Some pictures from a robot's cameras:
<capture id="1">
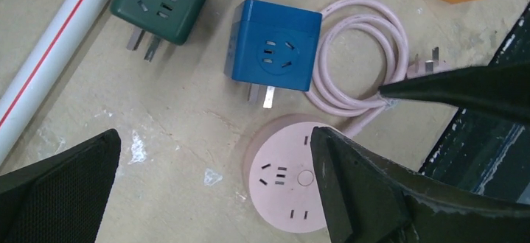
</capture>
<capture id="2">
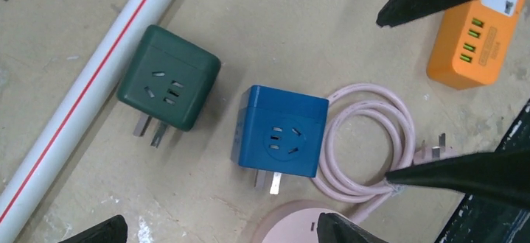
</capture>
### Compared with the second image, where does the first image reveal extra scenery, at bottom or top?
bottom

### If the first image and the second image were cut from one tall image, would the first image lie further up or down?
down

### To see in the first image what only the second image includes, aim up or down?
up

